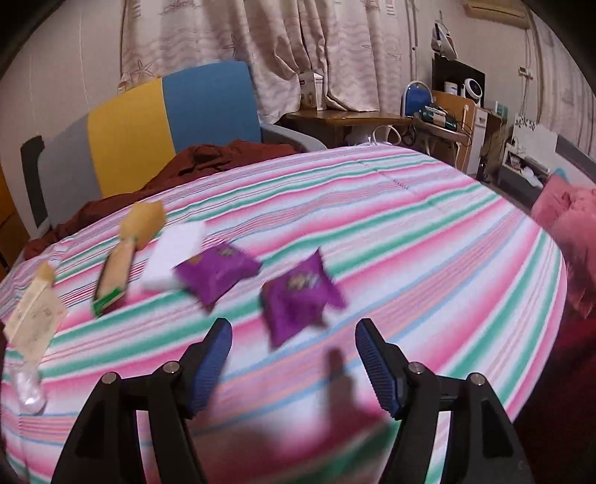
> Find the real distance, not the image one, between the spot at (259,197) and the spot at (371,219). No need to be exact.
Around 16 cm, point to point.
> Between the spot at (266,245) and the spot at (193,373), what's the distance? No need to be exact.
It's about 18 cm.
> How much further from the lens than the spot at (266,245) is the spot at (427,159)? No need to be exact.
The spot at (427,159) is farther by 21 cm.
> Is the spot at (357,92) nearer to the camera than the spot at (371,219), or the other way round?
The spot at (371,219), it seems.
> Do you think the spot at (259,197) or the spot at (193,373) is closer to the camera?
Pretty sure it's the spot at (193,373).
